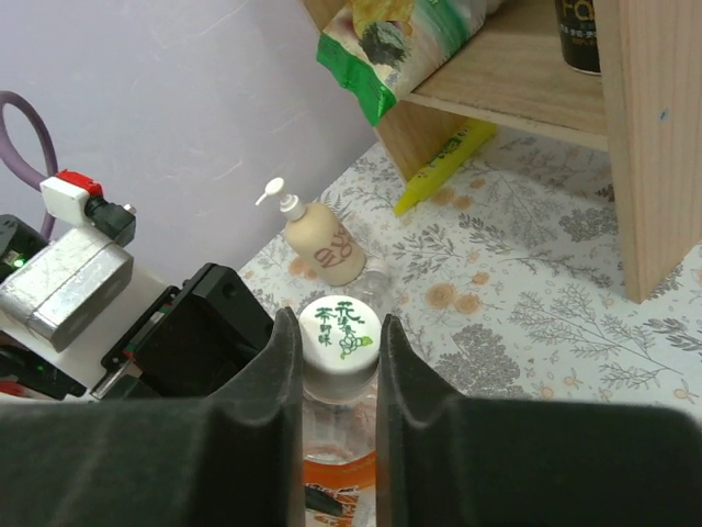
3D distance between the spot at pixel (97,256) and the spot at pixel (274,192) (inches):
16
nearer item, the spot at pixel (494,62) vs the spot at pixel (274,192):
spot at pixel (494,62)
the spot at pixel (399,344) camera distance (inches):
4
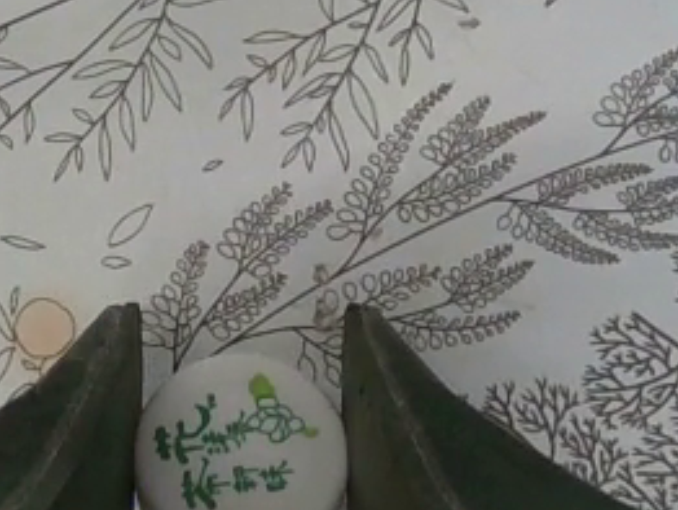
3D distance between the spot at pixel (47,493) and the spot at pixel (412,355) (inches):
2
nearer item, the spot at pixel (226,55) vs the spot at pixel (68,407):
spot at pixel (68,407)
the spot at pixel (293,71) camera distance (inches):
6
